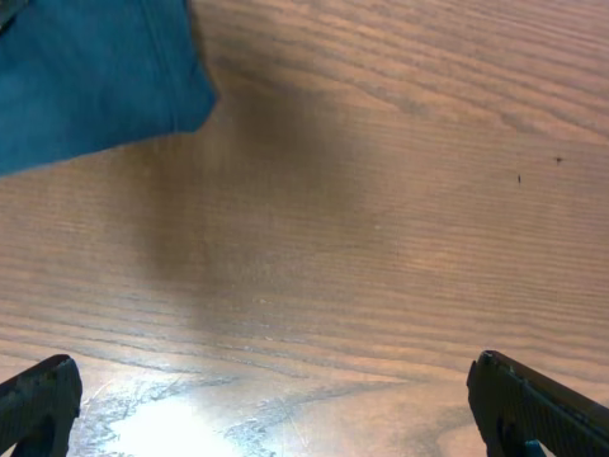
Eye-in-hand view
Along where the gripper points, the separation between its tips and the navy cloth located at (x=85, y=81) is 138 mm.
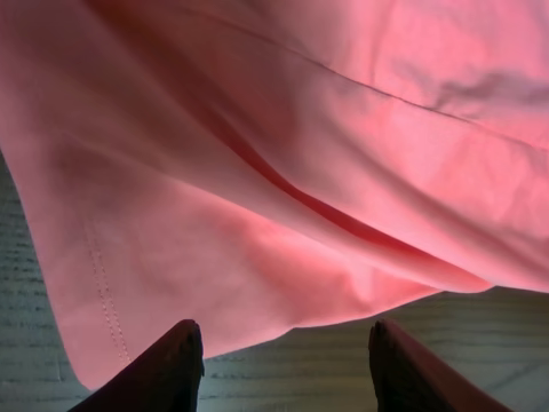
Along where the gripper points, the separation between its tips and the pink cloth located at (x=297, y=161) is 82 mm.
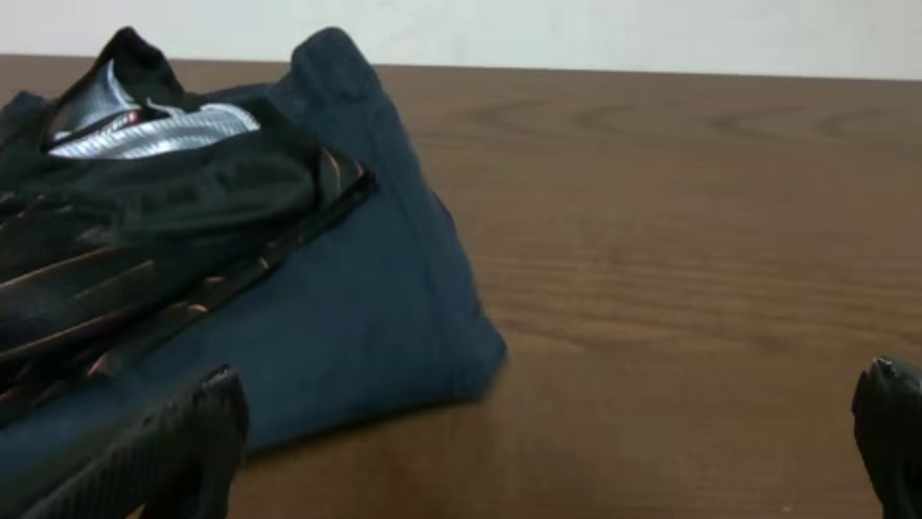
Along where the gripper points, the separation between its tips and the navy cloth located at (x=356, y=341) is 126 mm.
